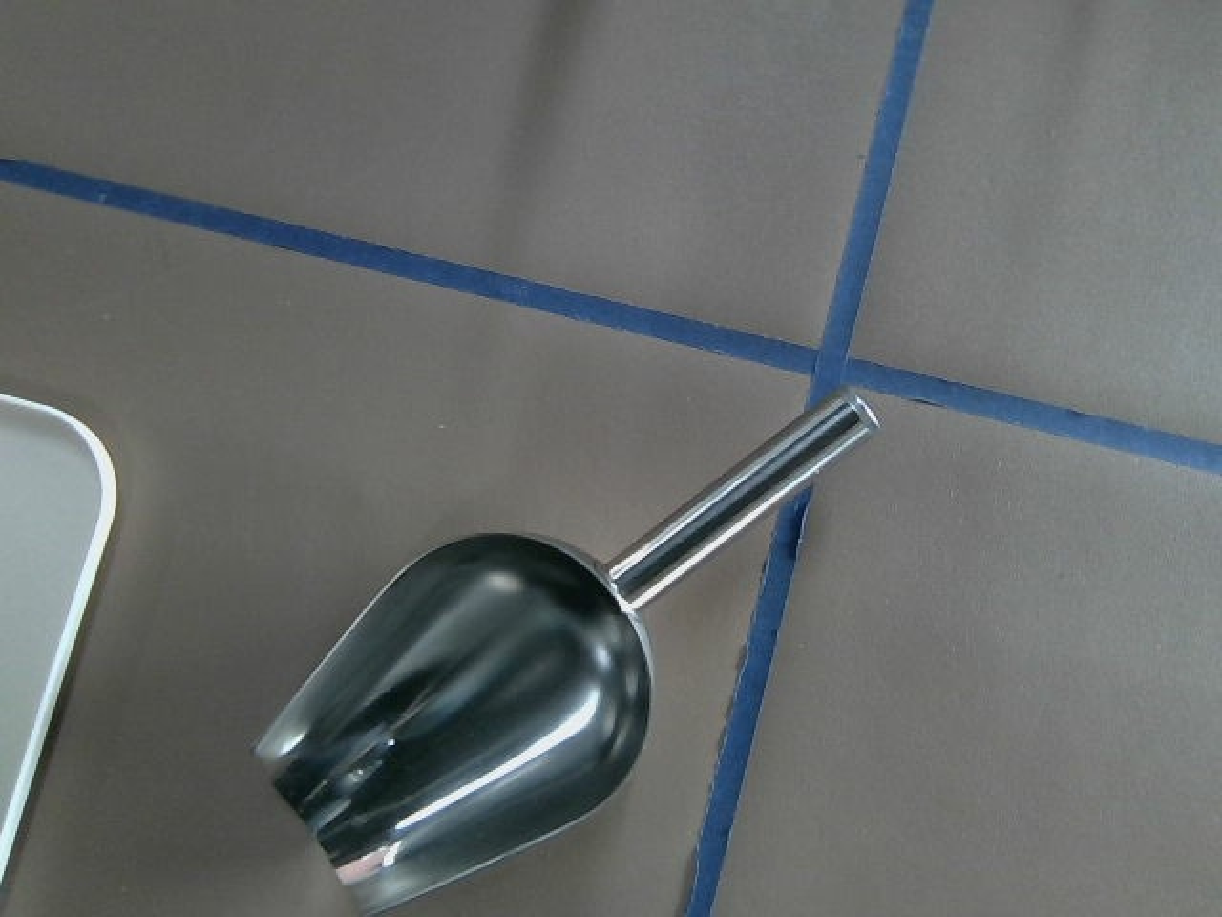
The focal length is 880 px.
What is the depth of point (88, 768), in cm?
32.3
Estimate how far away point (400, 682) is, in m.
0.292
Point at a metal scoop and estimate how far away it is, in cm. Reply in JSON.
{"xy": [476, 698], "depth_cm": 29.0}
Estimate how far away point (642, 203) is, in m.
0.332
